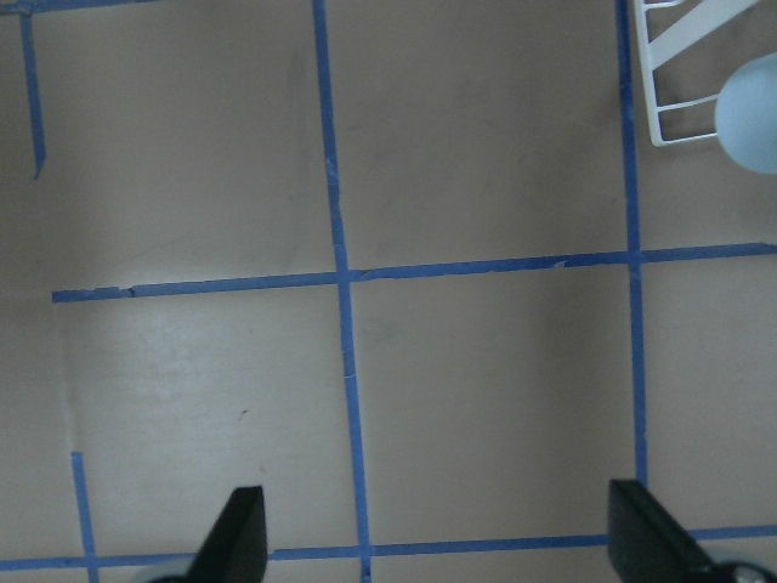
Getting the TCP in line with the cup at [748, 115] takes 22.2 centimetres right and 14.9 centimetres up.
From the lens, the cup at [748, 115] is about 36.9 centimetres away.
